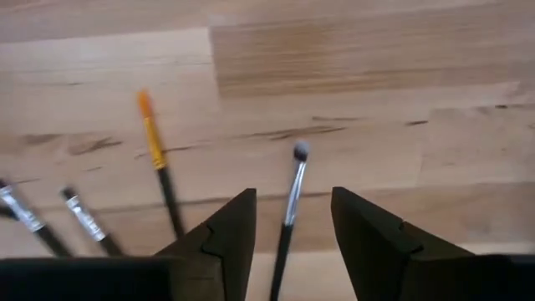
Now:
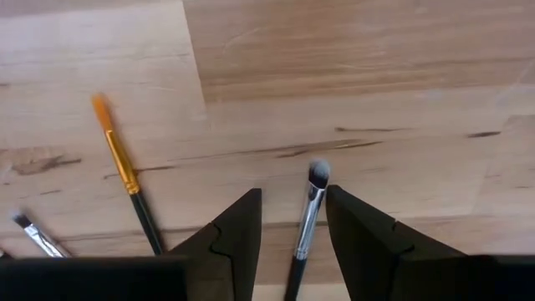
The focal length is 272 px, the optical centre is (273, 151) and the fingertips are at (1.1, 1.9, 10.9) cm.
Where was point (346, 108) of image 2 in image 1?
[319, 103]
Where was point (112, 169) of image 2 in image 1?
[145, 149]
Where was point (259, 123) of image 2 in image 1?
[258, 113]
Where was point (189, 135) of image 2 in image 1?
[206, 123]
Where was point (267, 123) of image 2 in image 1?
[264, 113]
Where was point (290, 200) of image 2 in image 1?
[280, 174]
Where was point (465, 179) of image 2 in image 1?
[407, 157]
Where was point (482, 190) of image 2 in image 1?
[421, 167]
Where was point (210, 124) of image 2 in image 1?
[222, 115]
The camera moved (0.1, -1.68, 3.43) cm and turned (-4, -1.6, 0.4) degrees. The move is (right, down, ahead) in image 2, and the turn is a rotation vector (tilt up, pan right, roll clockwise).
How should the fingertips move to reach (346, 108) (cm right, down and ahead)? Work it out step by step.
In image 1: (319, 103)
Lens distortion: small
With the camera's turn undone = (319, 103) rotated by (4, 1.6, -0.4) degrees = (327, 82)
Disparity in y = 82 − 108 = -26 px
Pixels from centre = 82 − 151 = -69 px
Depth = (focal length × move down − pixels from centre × move ahead) / disparity = (272 × (-1.68) − (-69) × 3.43) / (-26) = (-456.96 − (-236.67)) / (-26) = -220.29 / (-26) = 8.5 cm
Right of the camera = (x − centre x) × depth / focal length = (346 − 273) × 8.5 / 272 = 2.3 cm
Down from the camera = (y − centre y) × depth / focal length = (108 − 151) × 8.5 / 272 = -1.3 cm
From the fingertips = (right, down, depth) − fingertips = (2.3, -1.3, 8.5) − (1.1, 1.9, 10.9) = (1.2, -3.2, -2.4) cm
Is that point where the fingertips would close? no
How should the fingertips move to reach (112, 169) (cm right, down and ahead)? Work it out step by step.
In image 1: (145, 149)
Lens distortion: small
With the camera's turn undone = (145, 149) rotated by (4, 1.6, -0.4) degrees = (154, 131)
Disparity in x = 154 − 112 = 42 px
Pixels from centre = 154 − 273 = -119 px
Depth = (focal length × move right − pixels from centre × move ahead) / disparity = (272 × 0.1 − (-119) × 3.43) / 42 = (27.2 − (-408.17)) / 42 = 435.37 / 42 = 10.4 cm
Right of the camera = (x − centre x) × depth / focal length = (112 − 273) × 10.4 / 272 = -6.2 cm
Down from the camera = (y − centre y) × depth / focal length = (169 − 151) × 10.4 / 272 = 0.7 cm
From the fingertips = (right, down, depth) − fingertips = (-6.2, 0.7, 10.4) − (1.1, 1.9, 10.9) = (-7.3, -1.2, -0.5) cm
Is that point where the fingertips would close? no
